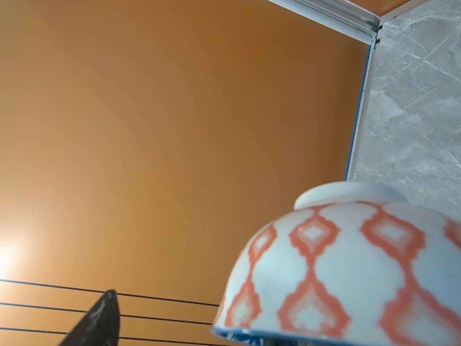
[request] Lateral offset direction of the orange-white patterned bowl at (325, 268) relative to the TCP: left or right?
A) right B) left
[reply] A
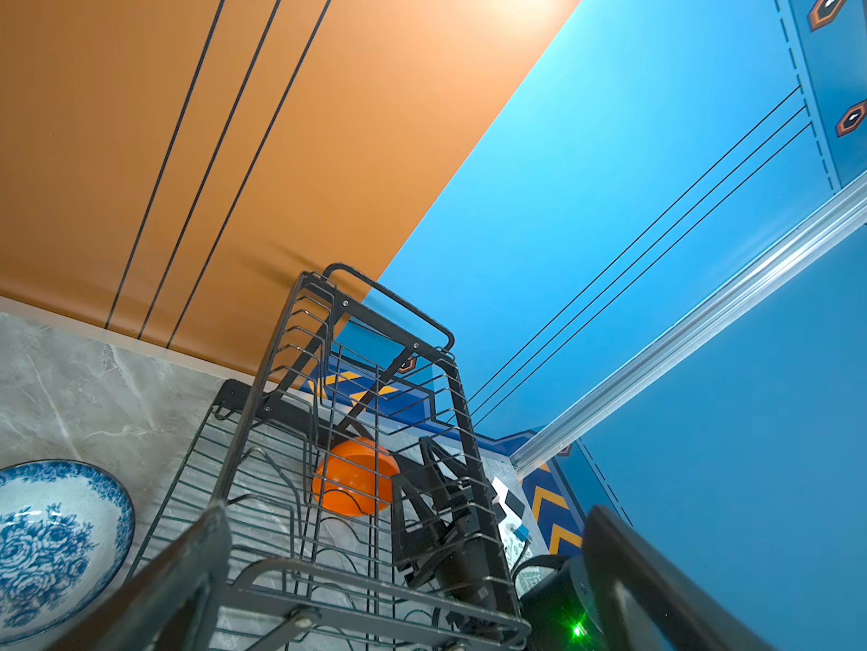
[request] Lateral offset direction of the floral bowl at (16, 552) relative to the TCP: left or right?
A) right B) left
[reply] B
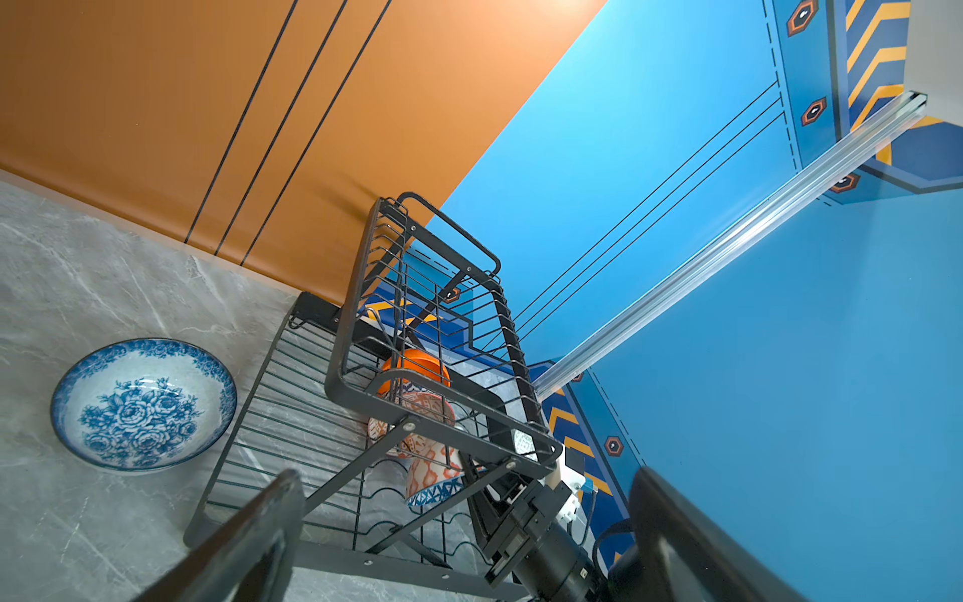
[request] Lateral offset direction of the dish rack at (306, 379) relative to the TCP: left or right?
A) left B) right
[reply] A
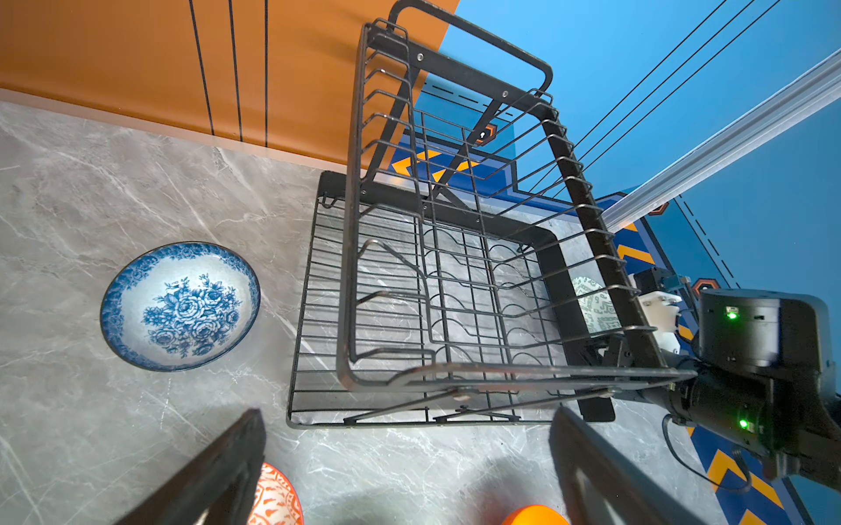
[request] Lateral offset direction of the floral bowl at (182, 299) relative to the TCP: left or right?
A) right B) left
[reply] B
